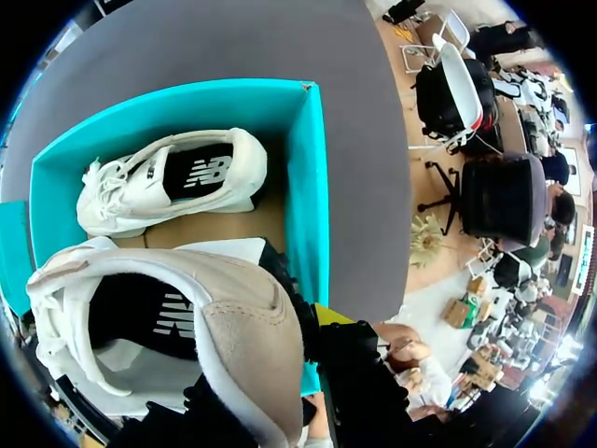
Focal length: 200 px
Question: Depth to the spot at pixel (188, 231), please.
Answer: I'd estimate 24.0 cm.

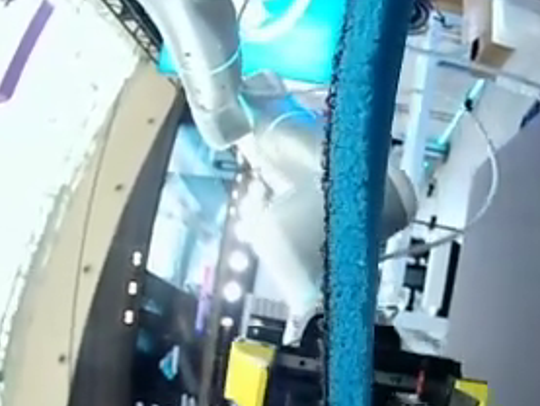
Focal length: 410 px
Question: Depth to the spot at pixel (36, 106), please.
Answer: I'd estimate 431.4 cm.

